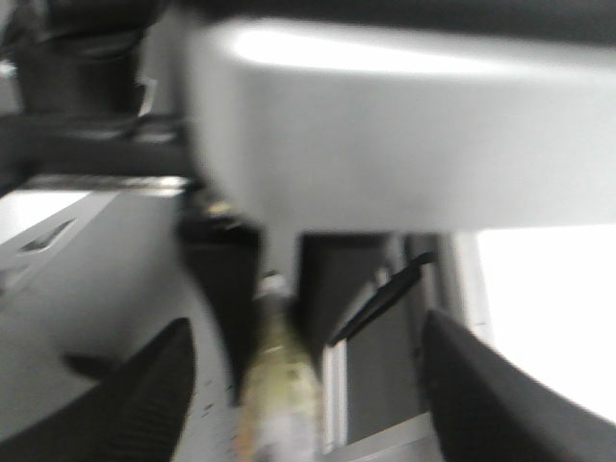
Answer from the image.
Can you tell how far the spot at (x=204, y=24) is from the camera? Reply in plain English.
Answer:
Looking through the camera, the spot at (x=204, y=24) is about 0.048 m away.
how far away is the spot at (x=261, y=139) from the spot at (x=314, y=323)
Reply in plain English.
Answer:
Between the spot at (x=314, y=323) and the spot at (x=261, y=139), the distance is 0.111 m.
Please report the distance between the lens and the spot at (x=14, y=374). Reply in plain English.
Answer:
The spot at (x=14, y=374) has a depth from the camera of 0.843 m.
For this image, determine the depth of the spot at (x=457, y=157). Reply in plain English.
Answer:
In this image, the depth of the spot at (x=457, y=157) is roughly 0.047 m.
